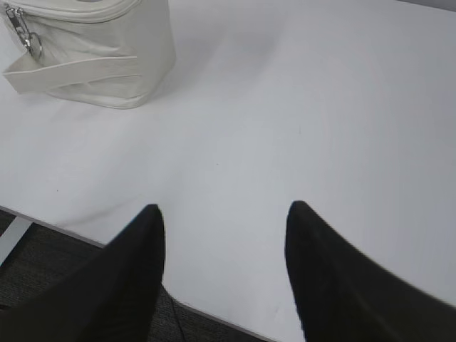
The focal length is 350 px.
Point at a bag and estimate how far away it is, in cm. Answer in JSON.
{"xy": [102, 53], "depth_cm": 36.8}
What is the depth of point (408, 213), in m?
0.341
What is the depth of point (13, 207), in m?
0.356
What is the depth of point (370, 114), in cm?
42.4
